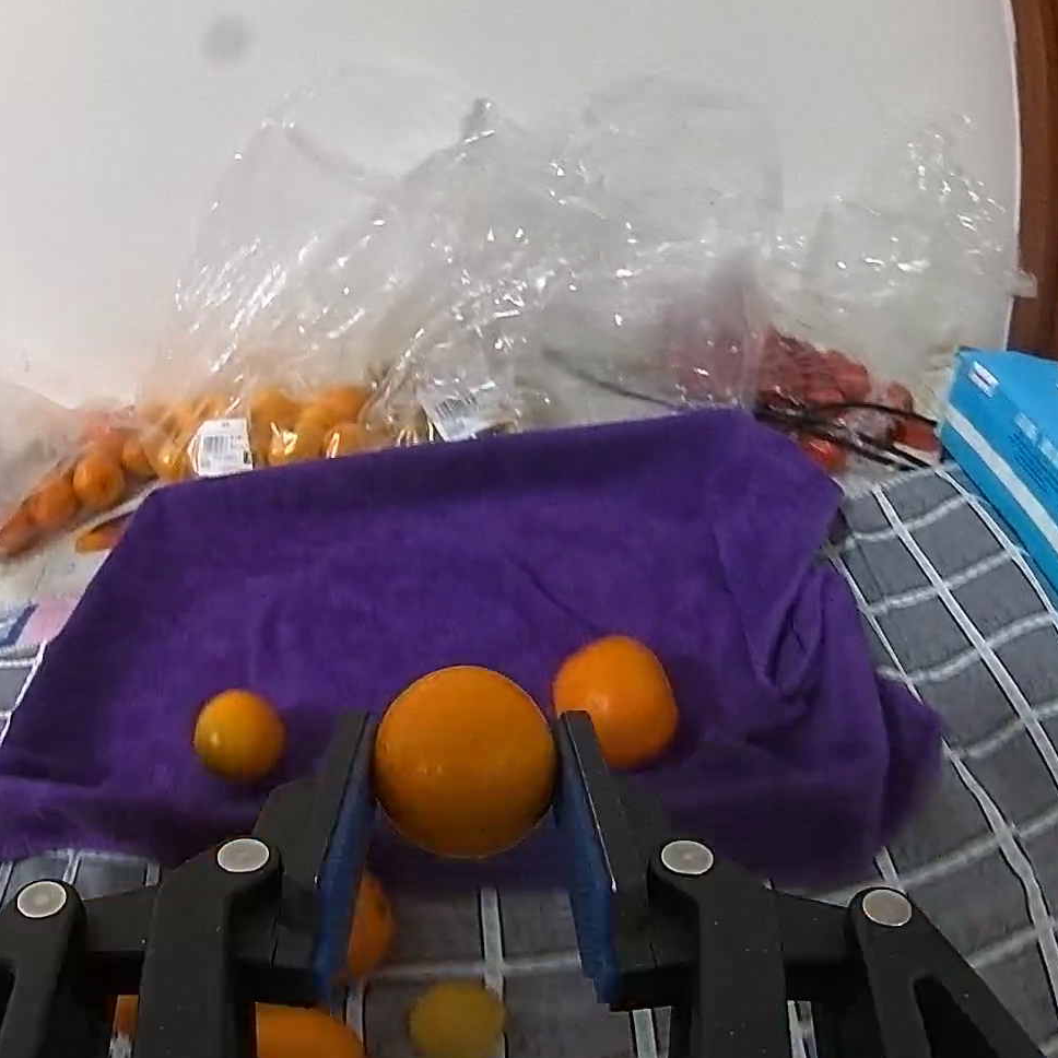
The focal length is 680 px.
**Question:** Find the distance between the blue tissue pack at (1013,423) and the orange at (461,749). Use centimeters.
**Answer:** Around 29.5 centimeters, point to point.

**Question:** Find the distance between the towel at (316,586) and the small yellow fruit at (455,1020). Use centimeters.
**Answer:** Around 21.5 centimeters, point to point.

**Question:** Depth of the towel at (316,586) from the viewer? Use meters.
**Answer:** It's about 0.320 meters away.

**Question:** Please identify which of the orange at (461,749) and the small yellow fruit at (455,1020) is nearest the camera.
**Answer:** Pretty sure it's the orange.

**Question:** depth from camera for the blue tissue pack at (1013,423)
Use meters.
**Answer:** Approximately 0.226 meters.

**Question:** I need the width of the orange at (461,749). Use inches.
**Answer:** I'd estimate 1.1 inches.

